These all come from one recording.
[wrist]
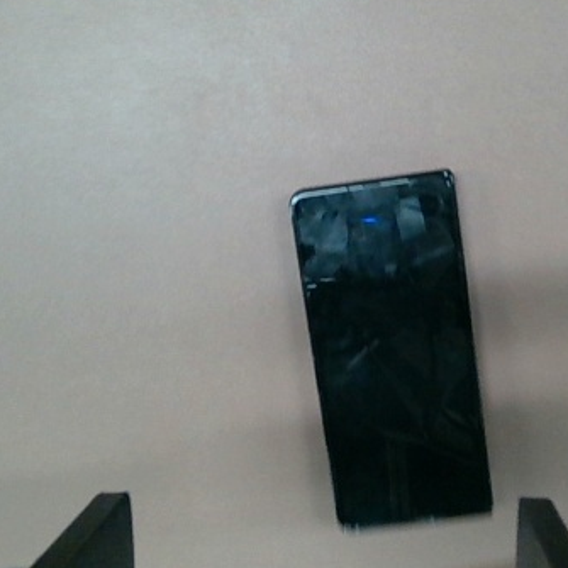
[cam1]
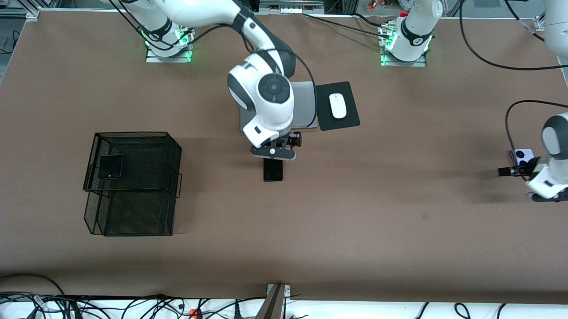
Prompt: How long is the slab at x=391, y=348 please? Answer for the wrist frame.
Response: 15.3 centimeters.

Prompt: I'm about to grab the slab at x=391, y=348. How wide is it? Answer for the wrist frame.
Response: 7.0 centimeters.

